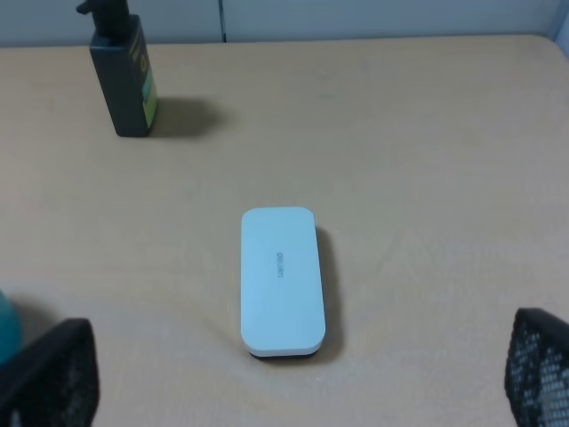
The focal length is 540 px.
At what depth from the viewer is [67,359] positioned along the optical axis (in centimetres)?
10.3

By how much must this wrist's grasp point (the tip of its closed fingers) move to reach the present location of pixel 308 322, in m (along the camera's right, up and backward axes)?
(0.012, -0.043, -0.245)

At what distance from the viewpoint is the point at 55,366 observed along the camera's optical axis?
9.7 centimetres

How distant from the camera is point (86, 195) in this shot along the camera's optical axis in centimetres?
47.6

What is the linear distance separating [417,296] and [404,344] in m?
0.043

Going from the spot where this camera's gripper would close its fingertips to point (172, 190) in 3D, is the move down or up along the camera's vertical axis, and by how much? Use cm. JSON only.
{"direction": "up", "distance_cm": 5.1}

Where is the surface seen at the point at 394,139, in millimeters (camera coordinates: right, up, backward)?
(104, 73, -525)

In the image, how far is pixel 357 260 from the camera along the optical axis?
0.429m

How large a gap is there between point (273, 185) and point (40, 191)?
204mm

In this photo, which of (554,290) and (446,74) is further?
(446,74)

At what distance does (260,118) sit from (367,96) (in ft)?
0.387

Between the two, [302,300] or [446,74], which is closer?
[302,300]

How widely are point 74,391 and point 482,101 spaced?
54.0cm

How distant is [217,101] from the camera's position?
568mm

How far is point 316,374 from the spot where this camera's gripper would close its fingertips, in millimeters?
258

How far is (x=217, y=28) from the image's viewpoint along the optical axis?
2.106 ft

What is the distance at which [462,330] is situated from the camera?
0.390 meters

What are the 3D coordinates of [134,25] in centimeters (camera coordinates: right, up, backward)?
(-13.3, 16.5, -47.8)

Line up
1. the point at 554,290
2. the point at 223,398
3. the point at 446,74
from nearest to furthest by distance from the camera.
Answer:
the point at 223,398 < the point at 554,290 < the point at 446,74

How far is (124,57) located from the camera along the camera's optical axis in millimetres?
459

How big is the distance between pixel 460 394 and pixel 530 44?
457 millimetres

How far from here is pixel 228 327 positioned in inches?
15.36

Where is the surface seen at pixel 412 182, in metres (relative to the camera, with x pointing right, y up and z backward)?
(0.113, 0.028, -0.487)

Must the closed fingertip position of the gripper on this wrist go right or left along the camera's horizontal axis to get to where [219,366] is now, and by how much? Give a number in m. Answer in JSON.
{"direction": "left", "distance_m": 0.048}

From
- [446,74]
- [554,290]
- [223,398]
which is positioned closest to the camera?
[223,398]

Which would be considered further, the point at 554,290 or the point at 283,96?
the point at 283,96

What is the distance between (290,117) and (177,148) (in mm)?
117
